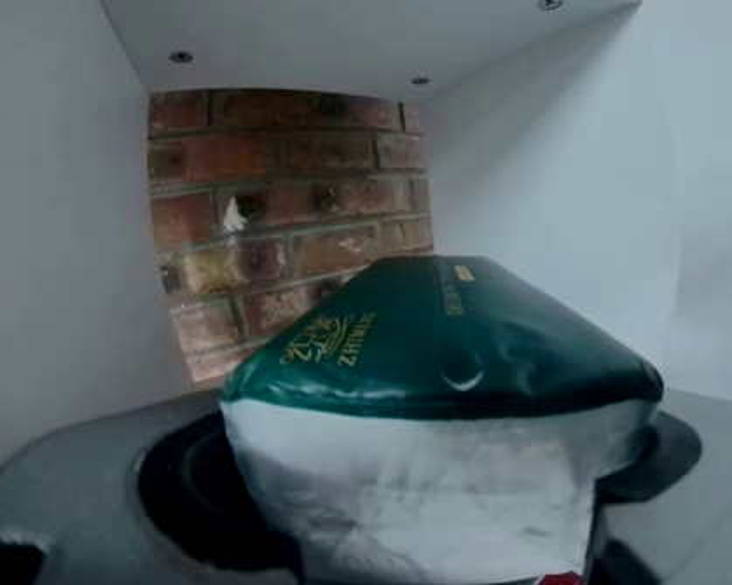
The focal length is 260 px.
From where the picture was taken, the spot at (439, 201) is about 258 millimeters away.
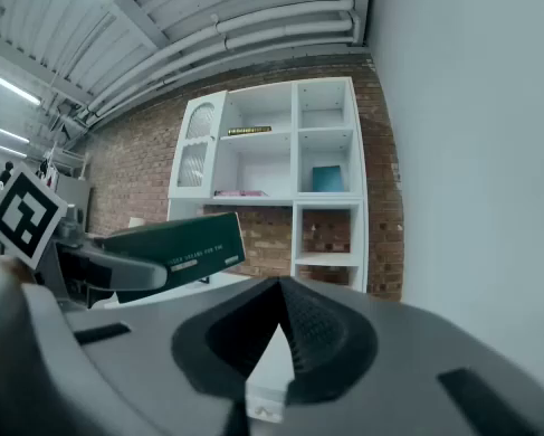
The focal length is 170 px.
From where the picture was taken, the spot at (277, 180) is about 979 millimeters away.
